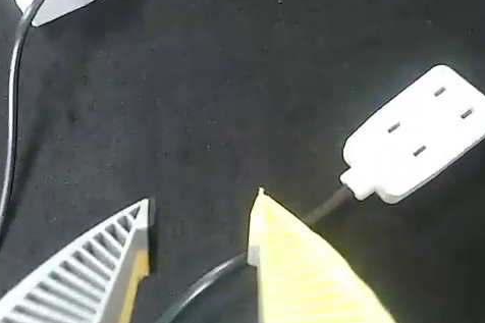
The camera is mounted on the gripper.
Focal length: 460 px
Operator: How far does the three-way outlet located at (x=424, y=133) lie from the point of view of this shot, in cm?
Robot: 15.2 centimeters
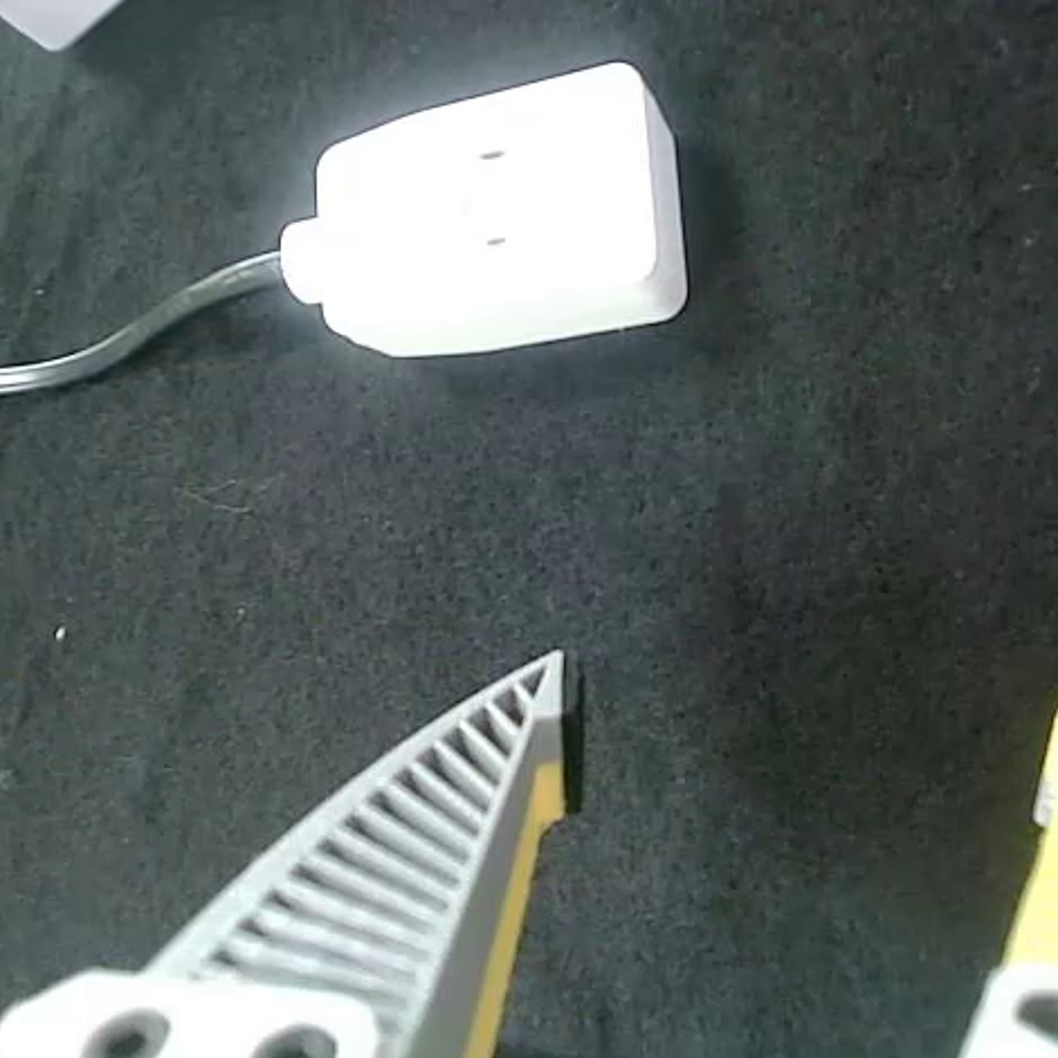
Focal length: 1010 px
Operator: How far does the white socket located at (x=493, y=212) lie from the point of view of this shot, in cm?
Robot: 11.6 centimeters
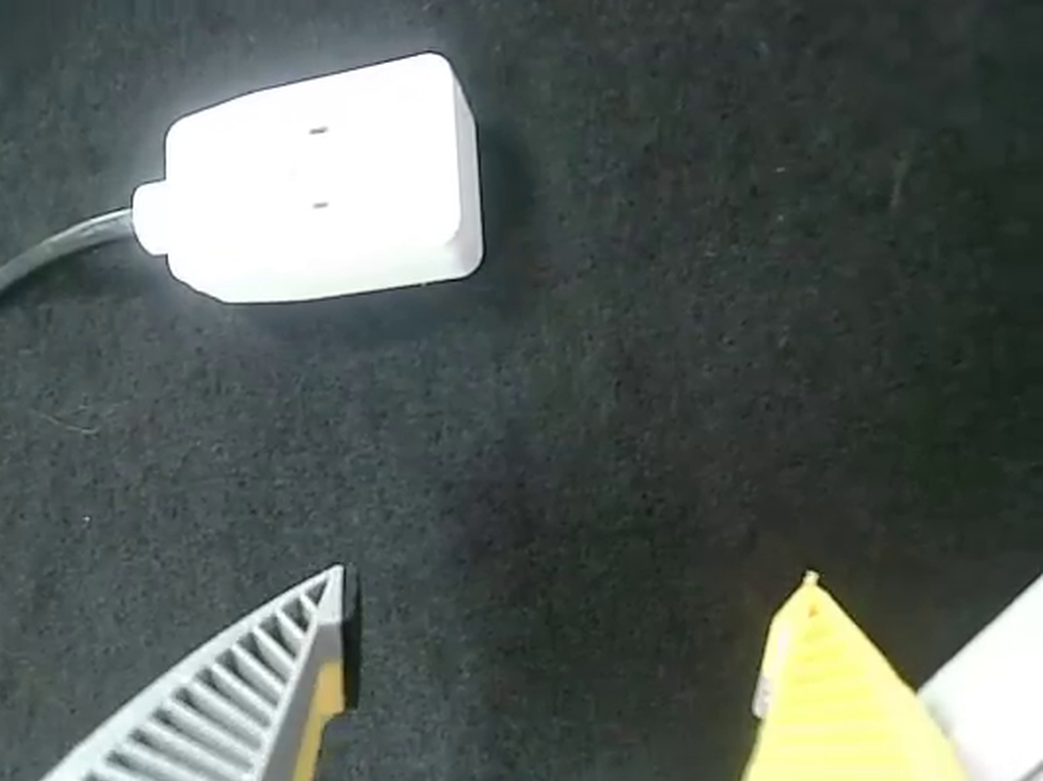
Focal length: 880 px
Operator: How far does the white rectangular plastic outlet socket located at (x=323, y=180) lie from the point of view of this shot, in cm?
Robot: 11.7 centimeters
